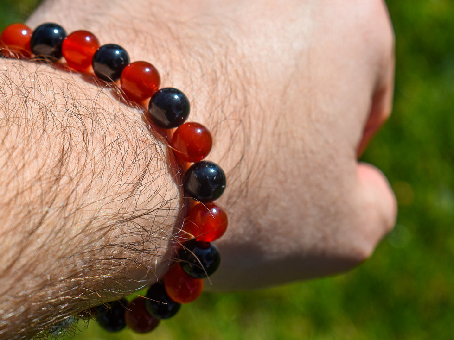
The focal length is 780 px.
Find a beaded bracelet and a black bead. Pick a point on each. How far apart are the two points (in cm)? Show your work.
Beaded bracelet: at (181, 144), depth ≈ 15.0 cm
Black bead: at (199, 259), depth ≈ 15.1 cm
Gap in the image plane ≈ 2.3 cm
Depth gap = 15.1 − 15.0 = 0.1 cm
Total distance = √(gap in the image plane² + depth gap²) = √(2.3² + 0.1²) = 2.3 cm
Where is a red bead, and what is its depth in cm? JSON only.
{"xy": [204, 223], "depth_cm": 14.9}
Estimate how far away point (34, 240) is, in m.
0.13
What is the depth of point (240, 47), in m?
0.17
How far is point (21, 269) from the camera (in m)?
0.13
